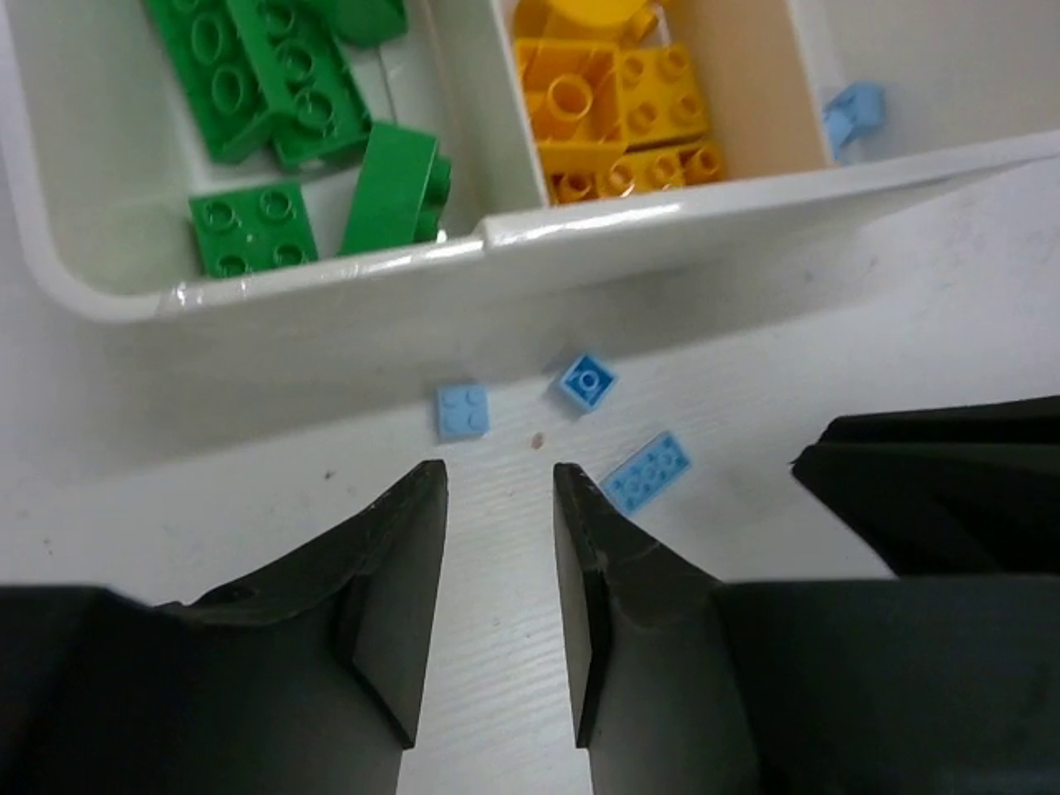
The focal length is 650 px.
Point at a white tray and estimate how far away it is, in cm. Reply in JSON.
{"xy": [696, 212], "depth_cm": 14.0}
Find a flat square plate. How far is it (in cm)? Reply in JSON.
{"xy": [462, 409], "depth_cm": 21.4}
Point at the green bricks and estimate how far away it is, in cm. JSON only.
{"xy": [274, 75], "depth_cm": 18.3}
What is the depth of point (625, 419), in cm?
23.3
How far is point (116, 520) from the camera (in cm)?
19.1
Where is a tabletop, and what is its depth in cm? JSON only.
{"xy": [183, 497], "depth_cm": 19.6}
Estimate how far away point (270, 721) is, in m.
0.06
